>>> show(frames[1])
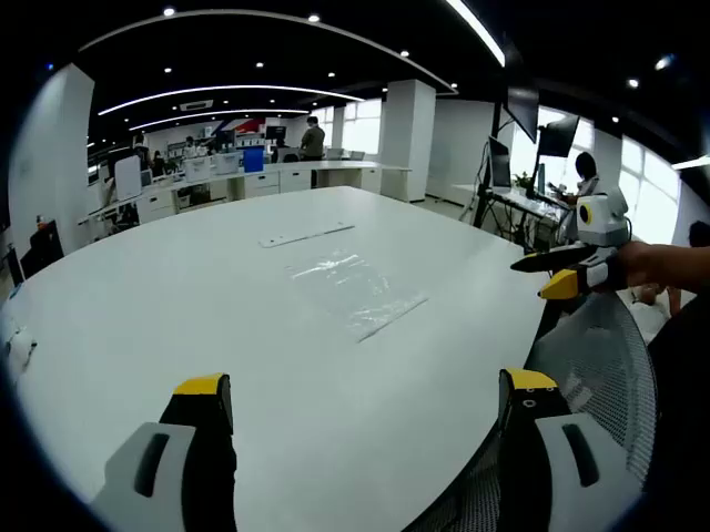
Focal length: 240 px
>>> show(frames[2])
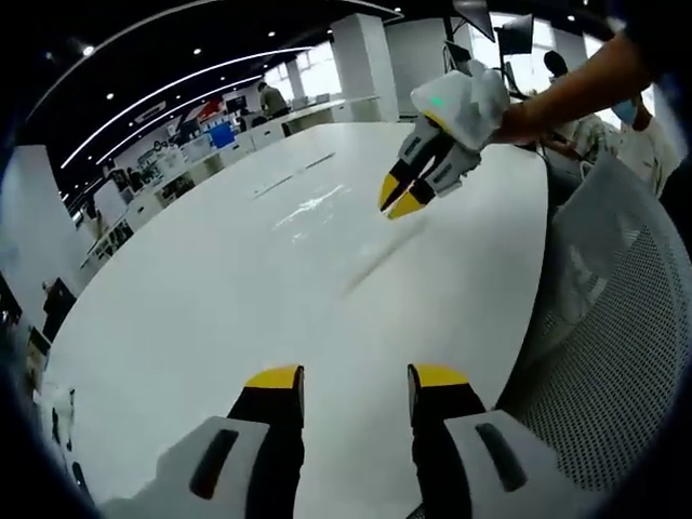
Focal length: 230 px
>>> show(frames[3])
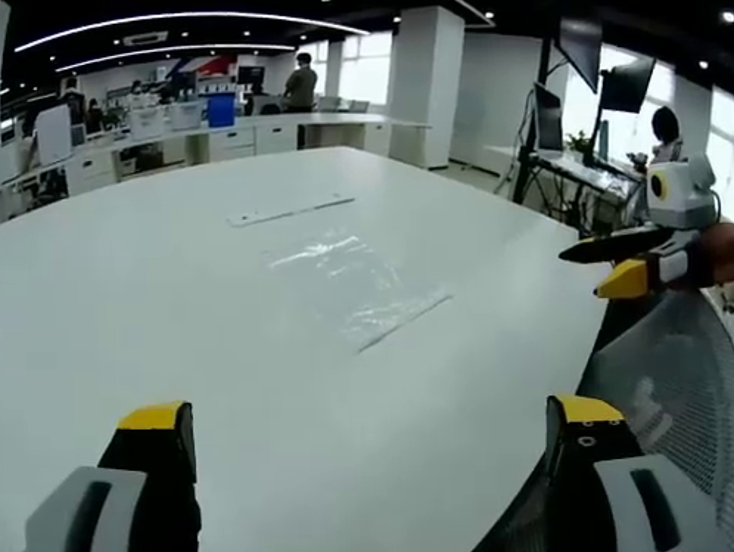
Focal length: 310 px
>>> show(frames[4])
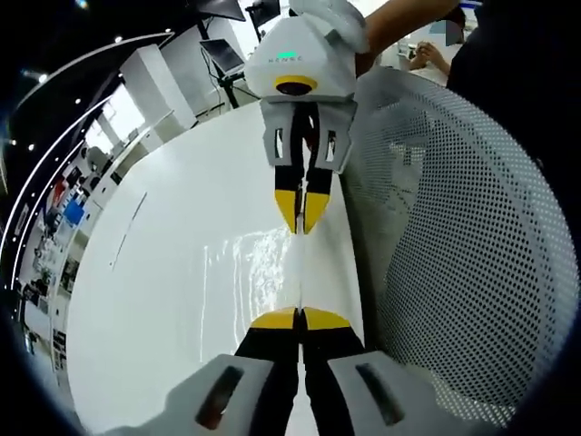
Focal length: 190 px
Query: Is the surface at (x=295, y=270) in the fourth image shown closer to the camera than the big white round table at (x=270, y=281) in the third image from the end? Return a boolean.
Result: True
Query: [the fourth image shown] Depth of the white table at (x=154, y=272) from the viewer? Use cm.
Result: 27.5 cm
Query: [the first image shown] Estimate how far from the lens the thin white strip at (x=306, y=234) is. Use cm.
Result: 64.7 cm
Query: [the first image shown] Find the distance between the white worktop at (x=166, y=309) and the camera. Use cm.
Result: 31.4 cm
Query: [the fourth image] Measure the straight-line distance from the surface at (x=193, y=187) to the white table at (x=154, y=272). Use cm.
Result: 21.2 cm
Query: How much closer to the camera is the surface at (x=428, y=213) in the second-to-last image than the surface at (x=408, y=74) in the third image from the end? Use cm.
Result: 282.6 cm
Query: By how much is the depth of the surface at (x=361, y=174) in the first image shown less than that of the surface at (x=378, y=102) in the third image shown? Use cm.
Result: 218.3 cm
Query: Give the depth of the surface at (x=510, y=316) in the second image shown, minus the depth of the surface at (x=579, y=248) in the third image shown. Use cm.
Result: -9.2 cm
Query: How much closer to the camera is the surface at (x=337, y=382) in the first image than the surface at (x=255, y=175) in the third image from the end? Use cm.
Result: 40.9 cm
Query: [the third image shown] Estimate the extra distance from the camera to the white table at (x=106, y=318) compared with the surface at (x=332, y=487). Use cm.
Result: 10.5 cm
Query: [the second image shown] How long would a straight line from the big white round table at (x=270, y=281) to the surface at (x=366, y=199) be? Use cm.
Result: 22.0 cm
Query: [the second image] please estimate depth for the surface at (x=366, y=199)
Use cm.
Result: 40.0 cm
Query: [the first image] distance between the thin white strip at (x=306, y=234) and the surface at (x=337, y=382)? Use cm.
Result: 47.2 cm
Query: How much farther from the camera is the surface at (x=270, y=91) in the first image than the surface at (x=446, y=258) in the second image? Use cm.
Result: 398.6 cm
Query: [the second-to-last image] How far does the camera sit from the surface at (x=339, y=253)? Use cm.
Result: 50.0 cm
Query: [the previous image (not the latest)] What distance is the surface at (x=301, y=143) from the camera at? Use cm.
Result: 316.4 cm
